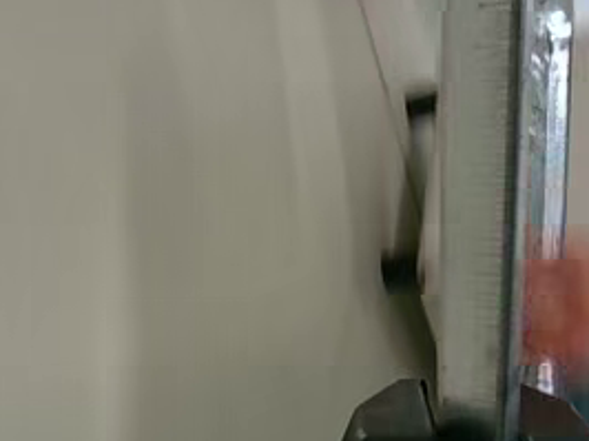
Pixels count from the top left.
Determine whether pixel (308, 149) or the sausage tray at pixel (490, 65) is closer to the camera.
The nearer one is the sausage tray at pixel (490, 65).

